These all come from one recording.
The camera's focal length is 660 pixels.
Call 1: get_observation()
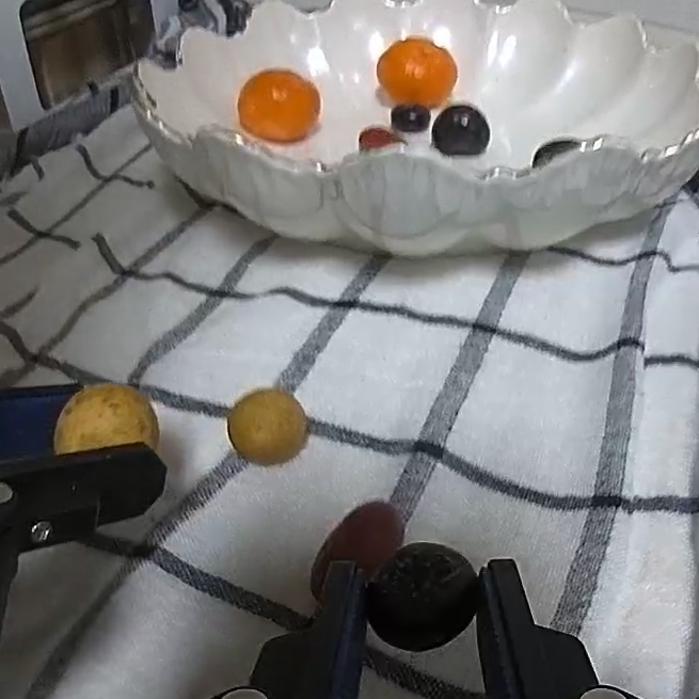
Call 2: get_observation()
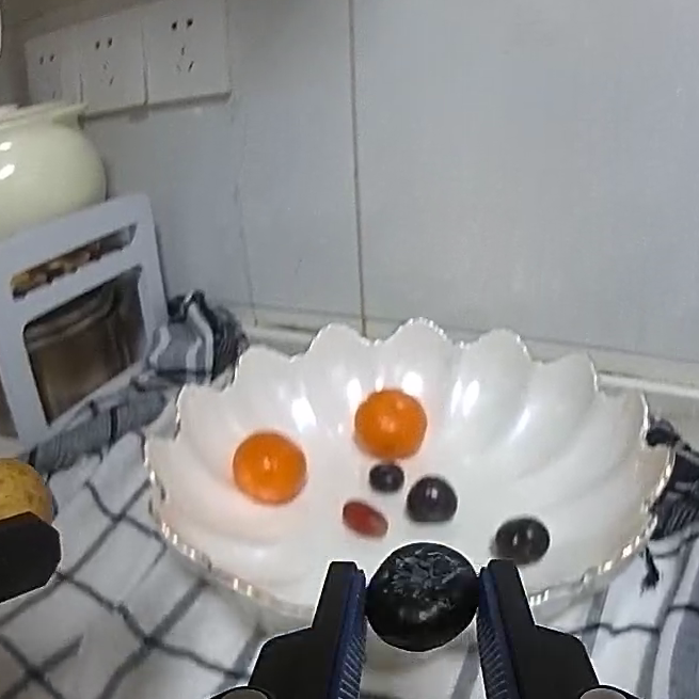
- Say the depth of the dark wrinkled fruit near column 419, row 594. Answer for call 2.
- Depth: 11.6cm.
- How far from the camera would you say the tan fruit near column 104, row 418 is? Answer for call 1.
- The depth is 14.2cm.
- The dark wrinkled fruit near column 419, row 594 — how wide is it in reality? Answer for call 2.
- Roughly 2.2cm.
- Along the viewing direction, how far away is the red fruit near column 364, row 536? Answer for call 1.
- It's 15.7cm away.
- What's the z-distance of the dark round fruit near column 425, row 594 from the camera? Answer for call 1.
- I'd say 11.7cm.
